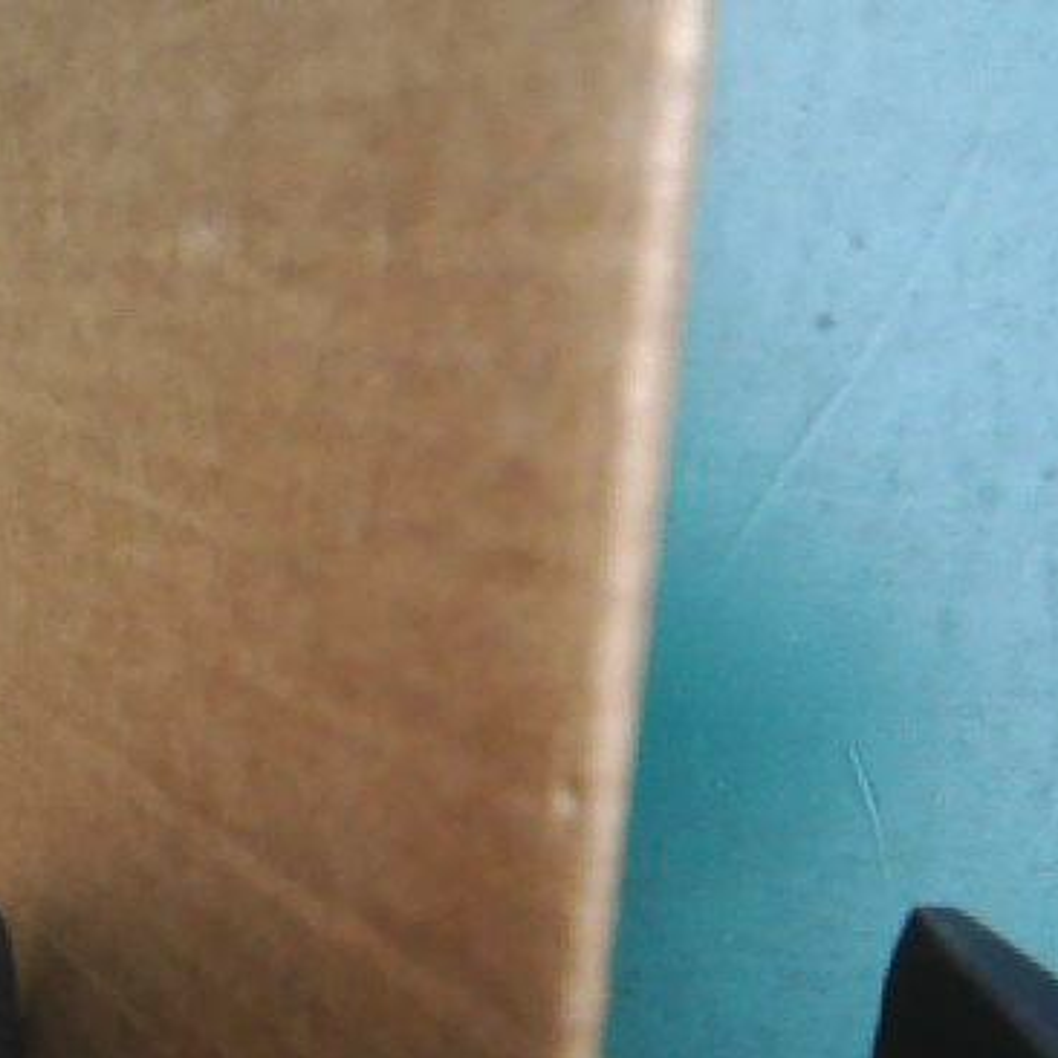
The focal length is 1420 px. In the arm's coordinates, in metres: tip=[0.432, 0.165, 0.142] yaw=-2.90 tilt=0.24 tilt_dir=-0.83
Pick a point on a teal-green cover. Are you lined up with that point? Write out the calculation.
Teal-green cover: pixel (1010, 637)
Going straight down, the gripper lands at: (447, 1001)
Offset right in the picture ~ 0.061 m
Offset up in the picture ~ 0.025 m
Picture right, in the arm's axes = (cos(yaw), sin(yaw)) = (cos(-2.90), sin(-2.90)) = (-0.971, -0.239)
Picture up, in the arm's axes = (-sin(yaw), cos(yaw)) = (0.239, -0.971)
Move = offset right * picture right + offset up * picture up = 0.061 * (-0.971, -0.239) + 0.025 * (0.239, -0.971) = (-0.053, -0.039) m
New position = tip + move = (0.432, 0.165) + (-0.053, -0.039) = (0.379, 0.126) m
Distance to move = sqrt((-0.053)**2 + (-0.039)**2) = 0.066 m
Lined up (within 0.02 m)? 0.066 >= 0.02, so no
